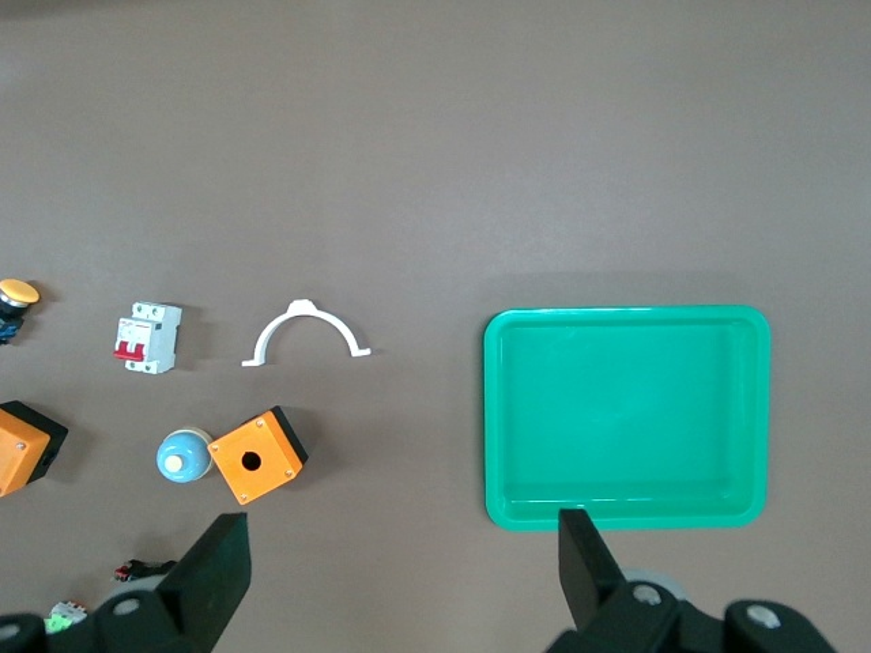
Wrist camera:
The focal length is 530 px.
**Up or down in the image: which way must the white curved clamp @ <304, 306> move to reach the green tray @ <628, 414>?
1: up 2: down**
2

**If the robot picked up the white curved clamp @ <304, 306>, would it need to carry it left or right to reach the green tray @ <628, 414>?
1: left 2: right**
2

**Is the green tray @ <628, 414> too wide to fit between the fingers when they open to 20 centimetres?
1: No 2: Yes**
2

